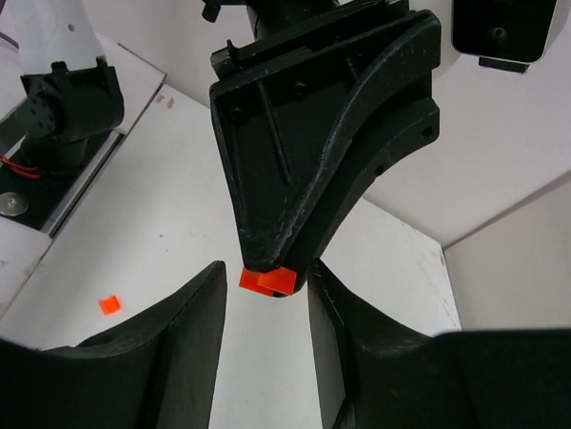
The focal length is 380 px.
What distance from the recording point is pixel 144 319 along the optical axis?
0.287 ft

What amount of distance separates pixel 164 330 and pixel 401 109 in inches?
6.19

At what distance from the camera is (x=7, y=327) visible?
13.32 inches

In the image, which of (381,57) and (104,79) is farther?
(104,79)

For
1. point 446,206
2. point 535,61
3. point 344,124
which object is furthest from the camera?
point 446,206

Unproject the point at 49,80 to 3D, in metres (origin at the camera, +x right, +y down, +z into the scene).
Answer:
(-0.221, -0.125, 0.347)

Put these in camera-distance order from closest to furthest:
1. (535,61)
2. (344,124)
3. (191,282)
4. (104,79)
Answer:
(191,282) → (344,124) → (535,61) → (104,79)

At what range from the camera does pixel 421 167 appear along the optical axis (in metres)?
0.764

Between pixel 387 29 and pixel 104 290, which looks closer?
pixel 387 29

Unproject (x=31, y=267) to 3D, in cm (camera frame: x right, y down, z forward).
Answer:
(-26.1, 5.4, 37.9)

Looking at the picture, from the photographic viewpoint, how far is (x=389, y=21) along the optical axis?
0.165 metres

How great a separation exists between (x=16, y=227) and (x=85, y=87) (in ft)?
0.548

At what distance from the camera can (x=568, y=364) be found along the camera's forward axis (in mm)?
32

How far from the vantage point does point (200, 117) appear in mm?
671

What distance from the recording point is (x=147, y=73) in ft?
2.148

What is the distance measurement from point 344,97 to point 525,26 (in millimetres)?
86

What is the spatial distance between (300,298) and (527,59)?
0.436 metres

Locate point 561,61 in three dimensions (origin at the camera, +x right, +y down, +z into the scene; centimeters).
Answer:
(43.4, -24.1, 59.5)

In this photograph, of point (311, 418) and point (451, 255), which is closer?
point (311, 418)

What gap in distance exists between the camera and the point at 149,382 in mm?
62

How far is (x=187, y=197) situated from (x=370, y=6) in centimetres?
43.1

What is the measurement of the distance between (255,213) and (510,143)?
2.353 ft

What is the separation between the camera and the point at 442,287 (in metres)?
0.784
